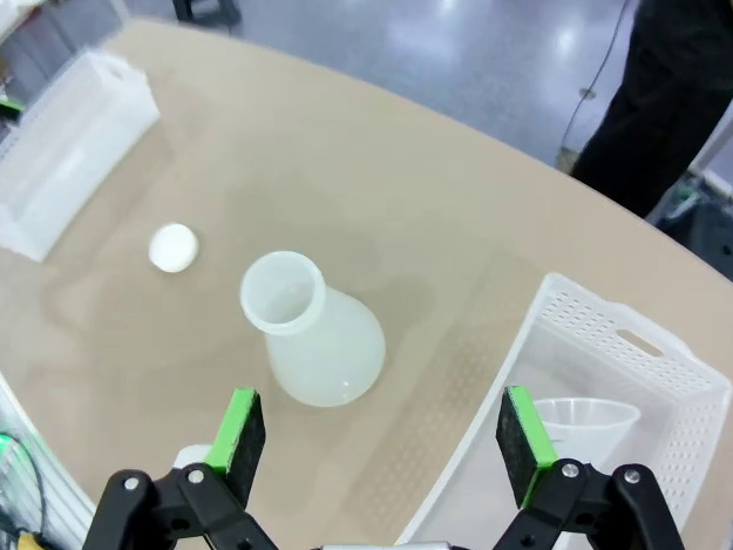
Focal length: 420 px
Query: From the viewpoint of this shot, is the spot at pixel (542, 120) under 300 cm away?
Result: yes
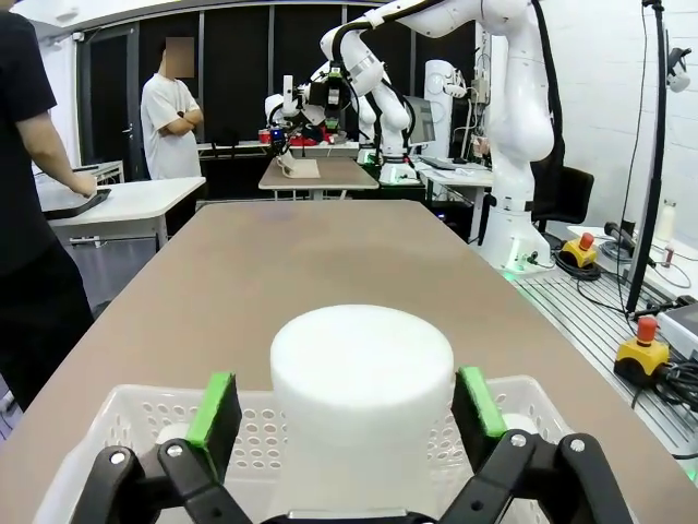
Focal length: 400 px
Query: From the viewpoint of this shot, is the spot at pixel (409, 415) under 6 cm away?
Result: no
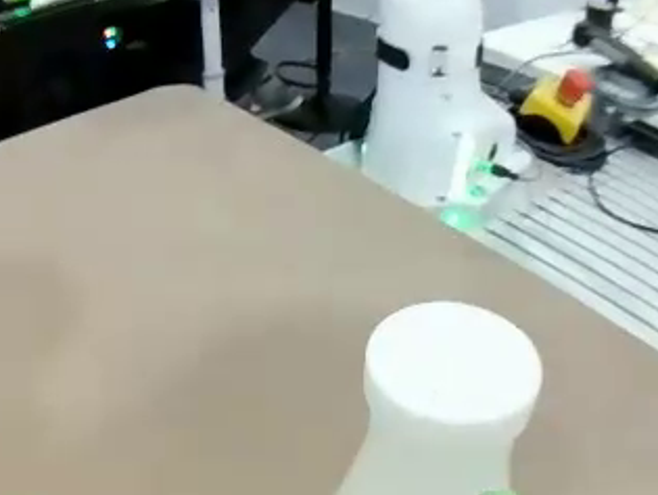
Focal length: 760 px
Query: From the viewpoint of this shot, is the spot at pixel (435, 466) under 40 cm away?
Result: yes
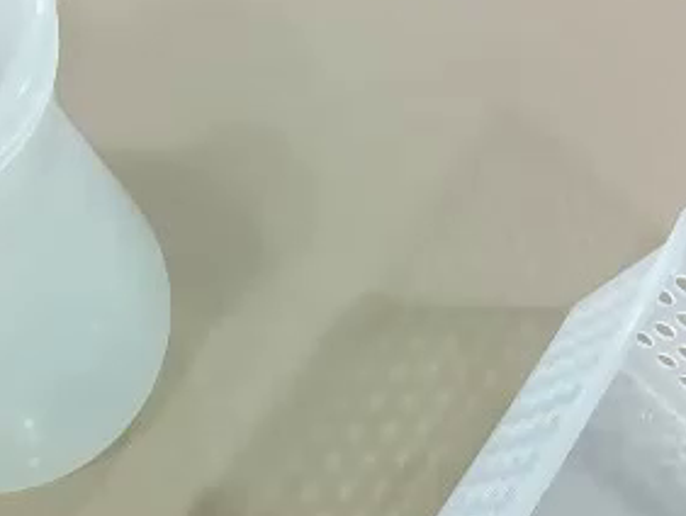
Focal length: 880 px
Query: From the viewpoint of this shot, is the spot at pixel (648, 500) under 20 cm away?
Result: no
